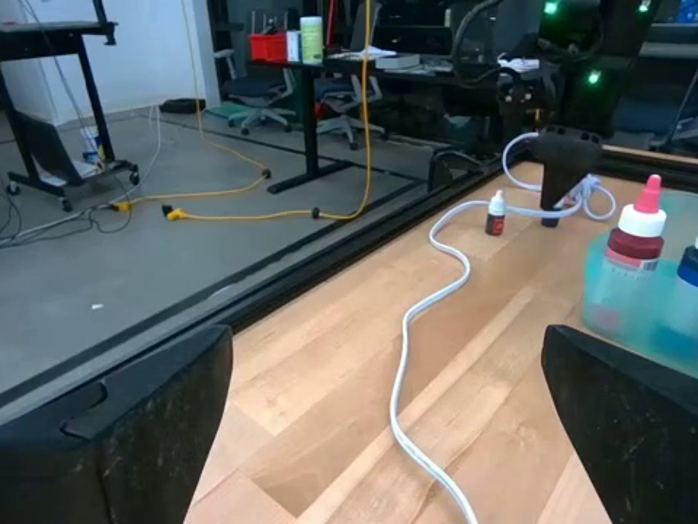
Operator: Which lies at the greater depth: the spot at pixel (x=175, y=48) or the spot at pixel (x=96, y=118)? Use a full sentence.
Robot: Of the spot at pixel (x=175, y=48) and the spot at pixel (x=96, y=118), the camera is farther from the spot at pixel (x=175, y=48).
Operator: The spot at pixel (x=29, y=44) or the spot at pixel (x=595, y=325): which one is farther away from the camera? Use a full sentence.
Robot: Comparing the spot at pixel (x=595, y=325) and the spot at pixel (x=29, y=44), the more distant object is the spot at pixel (x=29, y=44).
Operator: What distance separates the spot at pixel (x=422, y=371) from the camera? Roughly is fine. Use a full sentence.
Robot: The spot at pixel (x=422, y=371) is at a depth of 34 cm.
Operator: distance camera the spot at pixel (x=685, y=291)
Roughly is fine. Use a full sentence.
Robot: Measured from the camera, the spot at pixel (x=685, y=291) is 31 cm away.
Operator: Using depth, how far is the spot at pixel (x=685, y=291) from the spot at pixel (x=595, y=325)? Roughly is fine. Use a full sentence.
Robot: The actual distance between the spot at pixel (x=685, y=291) and the spot at pixel (x=595, y=325) is close to 7 cm.
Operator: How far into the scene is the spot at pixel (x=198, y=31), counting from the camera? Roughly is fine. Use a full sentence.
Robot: The distance between the camera and the spot at pixel (x=198, y=31) comes out to 429 cm.
